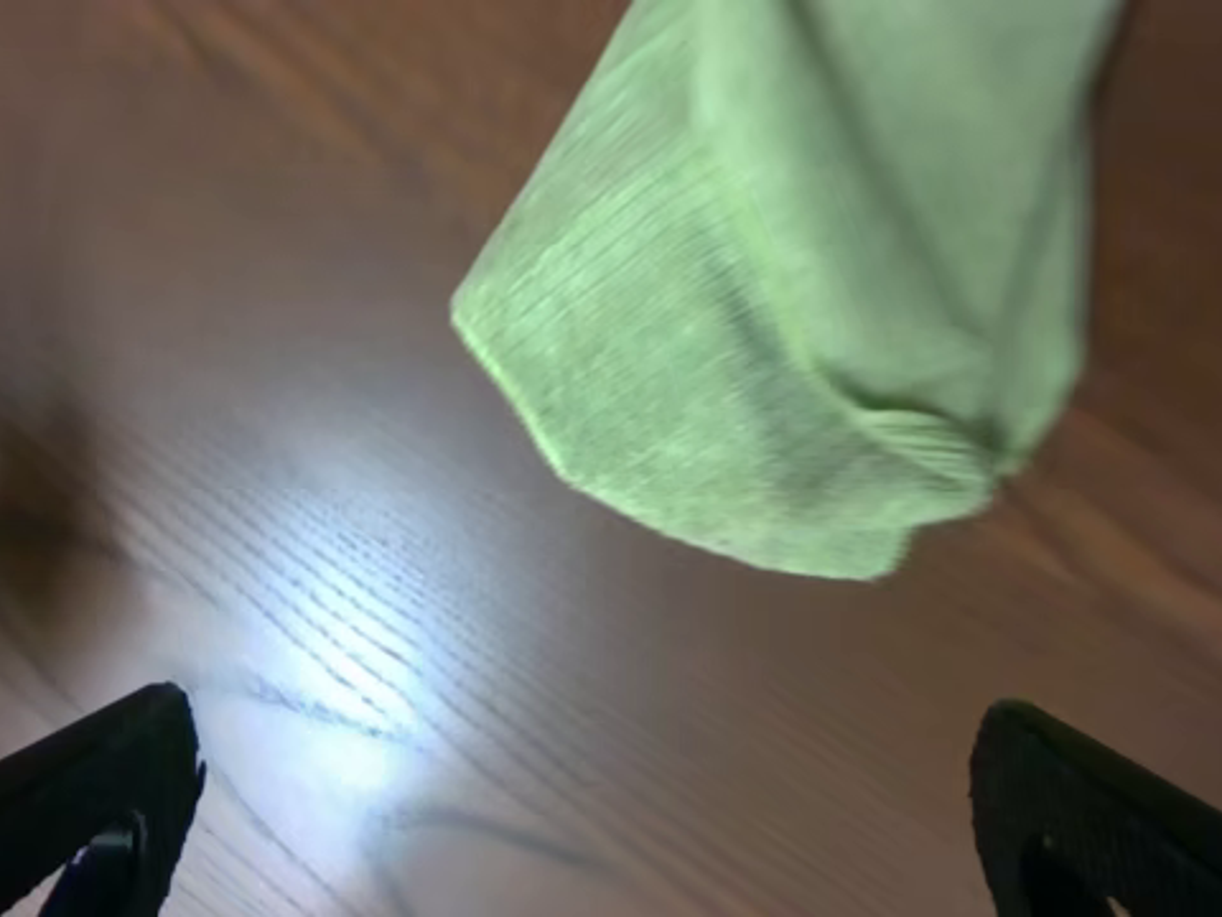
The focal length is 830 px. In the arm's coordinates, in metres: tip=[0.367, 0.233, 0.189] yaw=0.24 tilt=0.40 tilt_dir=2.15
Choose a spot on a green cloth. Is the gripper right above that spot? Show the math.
Green cloth: pixel (770, 296)
Going straight down, the gripper lands at: (661, 525)
Offset right in the picture ≈ 0.037 m
Offset up in the picture ≈ 0.079 m
Picture right, in the arm's axes = (cos(yaw), sin(yaw)) = (cos(0.24), sin(0.24)) = (0.971, 0.238)
Picture up, in the arm's axes = (-sin(yaw), cos(yaw)) = (-0.238, 0.971)
Move = offset right × picture right + offset up × picture up = 0.037 × (0.971, 0.238) + 0.079 × (-0.238, 0.971) = (0.017, 0.086) m
Goal = tip + move = (0.367, 0.233) + (0.017, 0.086) = (0.384, 0.319) m
Distance to move = √(0.017² + 0.086²) = 0.088 m
Lined up (within 0.02 m)? 0.088 ≥ 0.02, so no
